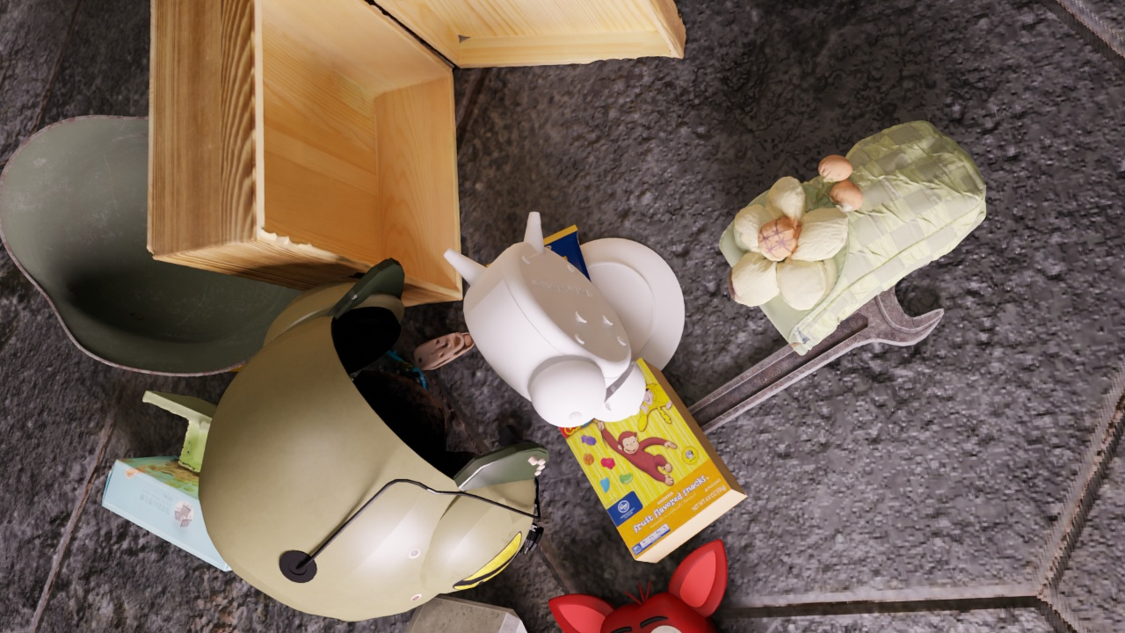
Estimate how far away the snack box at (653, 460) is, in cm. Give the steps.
Endpoints: (636, 361), (734, 505)
Actual size ~ 13.5 cm
Size in pixels = sqrt((734 - 636)**2 + (505 - 361)**2) = 174 px
Focal length ~ 810 px
Distance = focal length * actual size / size in pixels = 810 * 13.5 / 174 = 62.8 cm
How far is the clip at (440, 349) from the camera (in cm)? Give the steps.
Endpoints: (414, 362), (472, 339)
Actual size ~ 5.7 cm
Size in pixels = sqrt((472 - 414)**2 + (362 - 339)**2) = 62 px
Distance = focal length * actual size / size in pixels = 810 * 5.7 / 62 = 74.5 cm
